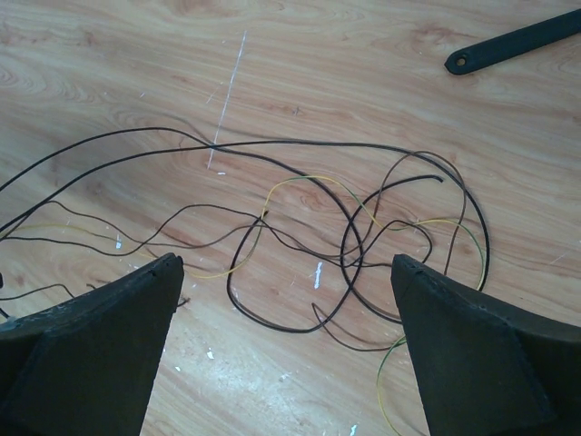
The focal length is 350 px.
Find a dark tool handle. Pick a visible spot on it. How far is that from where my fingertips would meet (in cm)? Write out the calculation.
Where the fingertips would meet: at (272, 262), depth ≈ 14.9 cm
Dark tool handle: at (503, 47), depth ≈ 31.2 cm
Ahead = object depth − fingertip depth = 31.2 − 14.9 = 16.3 cm
Right of the fingertips ≈ 19.9 cm
Down from the fingertips ≈ -17.0 cm
Straight-line distance = √(ahead² + right² + down²) = √(16.3² + 19.9² + (-17.0)²) = 30.8 cm
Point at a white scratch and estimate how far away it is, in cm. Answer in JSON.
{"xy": [234, 70], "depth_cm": 41.1}
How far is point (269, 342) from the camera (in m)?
0.352
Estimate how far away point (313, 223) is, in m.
0.355
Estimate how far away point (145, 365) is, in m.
0.113
